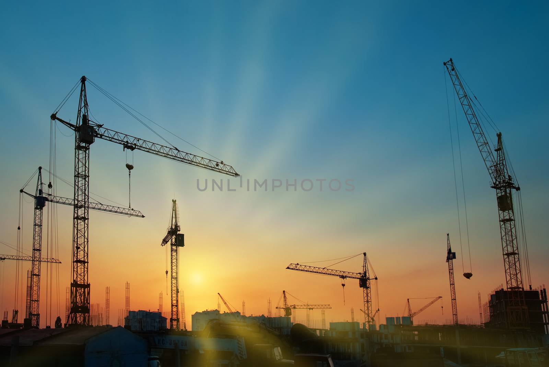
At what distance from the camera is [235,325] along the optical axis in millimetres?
66375

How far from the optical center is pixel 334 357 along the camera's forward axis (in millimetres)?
79750

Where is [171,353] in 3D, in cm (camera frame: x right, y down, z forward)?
(-877, 1446, 3841)

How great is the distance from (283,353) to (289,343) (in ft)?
28.6

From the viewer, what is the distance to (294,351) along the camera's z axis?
242 feet

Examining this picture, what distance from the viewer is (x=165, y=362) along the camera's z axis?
130 ft

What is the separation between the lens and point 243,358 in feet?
97.0

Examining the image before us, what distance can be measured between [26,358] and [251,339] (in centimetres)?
4335

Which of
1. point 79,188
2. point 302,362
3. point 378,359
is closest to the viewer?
point 302,362

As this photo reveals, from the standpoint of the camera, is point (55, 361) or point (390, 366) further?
point (390, 366)

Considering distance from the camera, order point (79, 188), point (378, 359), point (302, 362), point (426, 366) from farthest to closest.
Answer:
point (79, 188)
point (378, 359)
point (426, 366)
point (302, 362)

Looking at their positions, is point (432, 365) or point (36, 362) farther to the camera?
point (432, 365)

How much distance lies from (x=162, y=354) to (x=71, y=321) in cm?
2835

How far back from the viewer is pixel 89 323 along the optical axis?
6300 cm

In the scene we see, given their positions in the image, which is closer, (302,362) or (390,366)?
(302,362)

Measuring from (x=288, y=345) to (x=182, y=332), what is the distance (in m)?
24.1

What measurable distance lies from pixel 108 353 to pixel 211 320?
40.7m

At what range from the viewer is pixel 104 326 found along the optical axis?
29.7 metres

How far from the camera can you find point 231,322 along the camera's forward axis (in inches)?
2734

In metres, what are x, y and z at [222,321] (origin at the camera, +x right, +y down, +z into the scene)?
(-7.54, 20.19, 66.12)

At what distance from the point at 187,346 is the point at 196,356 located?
2355mm

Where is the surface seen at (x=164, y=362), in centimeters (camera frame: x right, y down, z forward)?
(-961, 1566, 3959)

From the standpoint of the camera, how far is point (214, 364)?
30.1m
